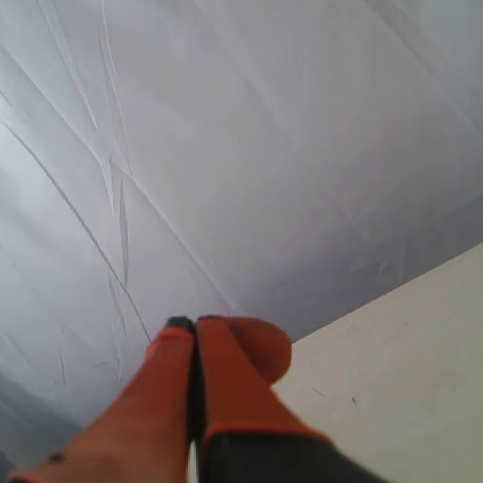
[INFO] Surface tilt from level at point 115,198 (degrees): 87
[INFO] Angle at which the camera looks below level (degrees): 12
